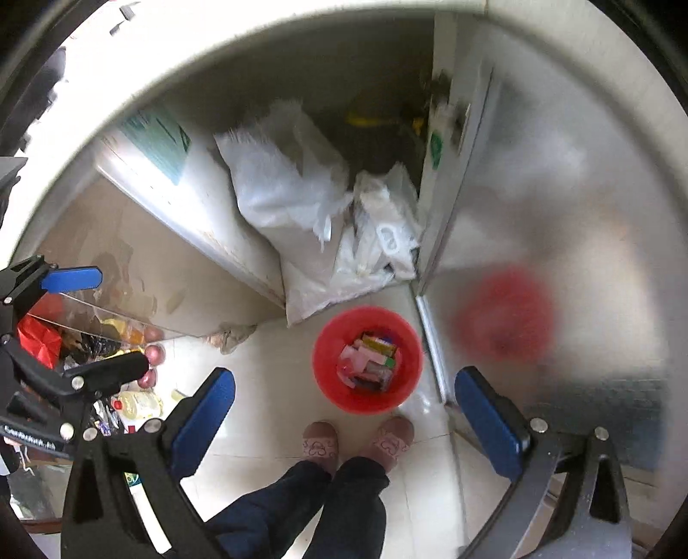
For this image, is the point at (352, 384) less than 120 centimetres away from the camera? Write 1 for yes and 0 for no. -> 1
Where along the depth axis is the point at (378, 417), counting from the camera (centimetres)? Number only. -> 66.6
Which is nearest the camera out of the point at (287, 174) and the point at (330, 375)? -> point at (287, 174)
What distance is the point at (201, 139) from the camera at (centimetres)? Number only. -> 30.7
